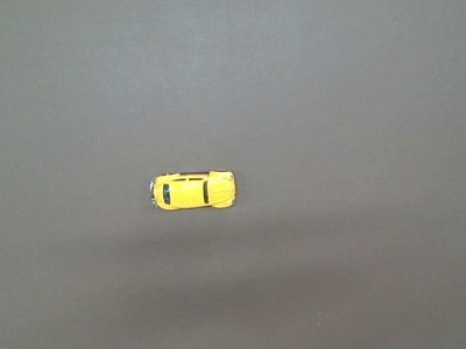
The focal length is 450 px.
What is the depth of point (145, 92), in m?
0.568
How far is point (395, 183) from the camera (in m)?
0.607
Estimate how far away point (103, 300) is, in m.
0.633
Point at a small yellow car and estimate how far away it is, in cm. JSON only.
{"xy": [193, 191], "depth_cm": 57.0}
